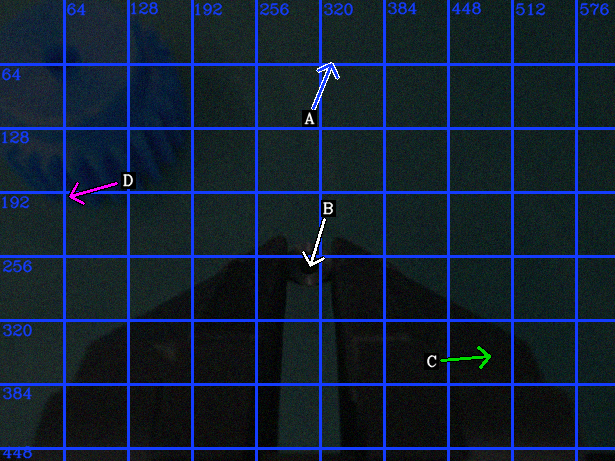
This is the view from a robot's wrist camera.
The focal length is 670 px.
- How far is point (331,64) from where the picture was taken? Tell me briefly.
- The distance between the lens and point (331,64) is 30.5 centimetres.
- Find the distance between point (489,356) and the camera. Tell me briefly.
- In camera coordinates, point (489,356) has a depth of 9.1 centimetres.
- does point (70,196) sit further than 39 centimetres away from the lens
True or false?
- False
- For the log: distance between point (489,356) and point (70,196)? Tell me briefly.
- The vector from point (489,356) to point (70,196) has a length of 21.6 centimetres.
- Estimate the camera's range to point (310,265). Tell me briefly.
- The camera is separated from point (310,265) by 14.7 centimetres.
